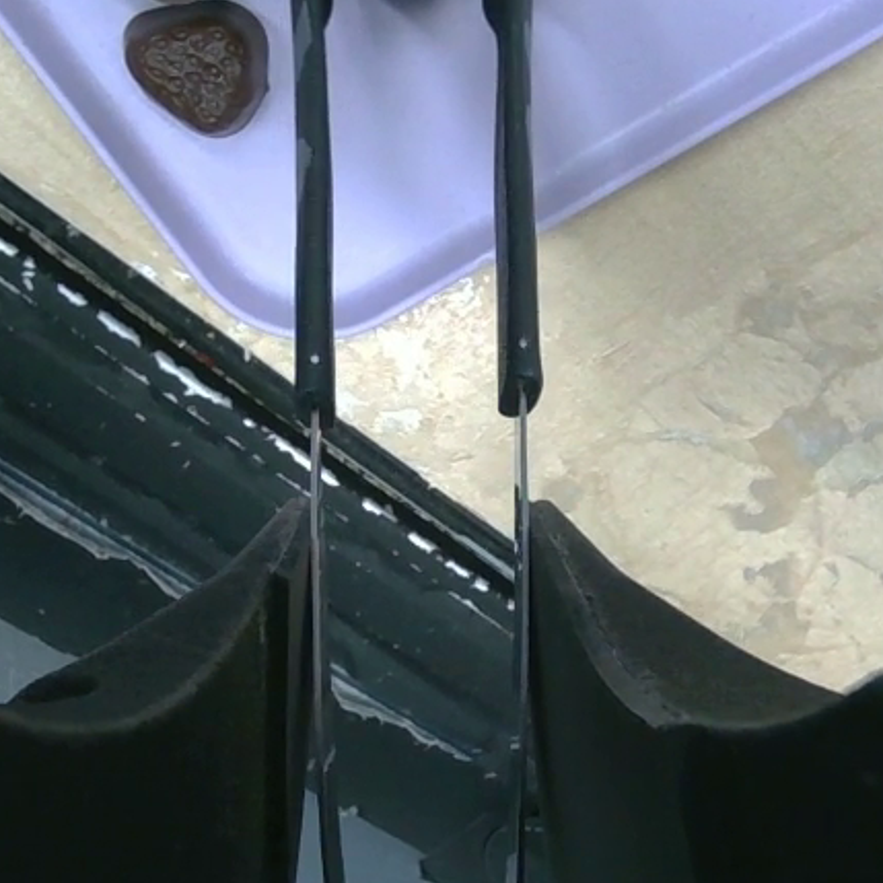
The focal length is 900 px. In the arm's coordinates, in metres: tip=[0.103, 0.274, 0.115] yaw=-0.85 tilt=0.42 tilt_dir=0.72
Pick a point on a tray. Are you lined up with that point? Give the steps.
Tray: at (702, 9)
Spot straight below the gripper: (425, 297)
Offset right in the image ~ 0.065 m
Offset up in the image ~ 0.074 m
Image right, in the arm's axes = (cos(yaw), sin(yaw)) = (cos(-0.85), sin(-0.85)) = (0.660, -0.751)
Image up, in the arm's axes = (-sin(yaw), cos(yaw)) = (0.751, 0.660)
Move = offset right * image right + offset up * image up = 0.065 * (0.660, -0.751) + 0.074 * (0.751, 0.660) = (0.098, 0.000) m
New position = tip + move = (0.103, 0.274) + (0.098, 0.000) = (0.201, 0.274) m
Length of the move = sqrt(0.098**2 + 0.000**2) = 0.098 m
Lined up (within 0.02 m)? 0.098 >= 0.02, so no
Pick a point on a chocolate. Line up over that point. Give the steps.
Chocolate: at (194, 42)
Spot straight below the gripper: (425, 297)
Offset right in the image ~ -0.051 m
Offset up in the image ~ 0.068 m
Image right, in the arm's axes = (cos(yaw), sin(yaw)) = (cos(-0.85), sin(-0.85)) = (0.660, -0.751)
Image up, in the arm's axes = (-sin(yaw), cos(yaw)) = (0.751, 0.660)
Move = offset right * image right + offset up * image up = -0.051 * (0.660, -0.751) + 0.068 * (0.751, 0.660) = (0.017, 0.083) m
New position = tip + move = (0.103, 0.274) + (0.017, 0.083) = (0.120, 0.357) m
Length of the move = sqrt(0.017**2 + 0.083**2) = 0.085 m
Already lined up (within 0.02 m)? 0.085 >= 0.02, so no
